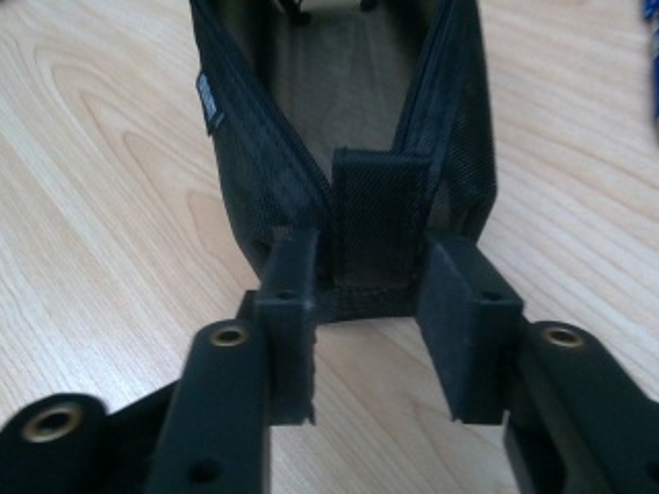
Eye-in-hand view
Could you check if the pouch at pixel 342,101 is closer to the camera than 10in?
Yep
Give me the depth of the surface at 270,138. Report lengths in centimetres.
It's roughly 9.5cm from the lens.
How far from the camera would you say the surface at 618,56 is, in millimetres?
215mm.
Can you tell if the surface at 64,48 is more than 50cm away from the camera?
Nope
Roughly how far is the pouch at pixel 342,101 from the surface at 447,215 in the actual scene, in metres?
I get 0.133m.
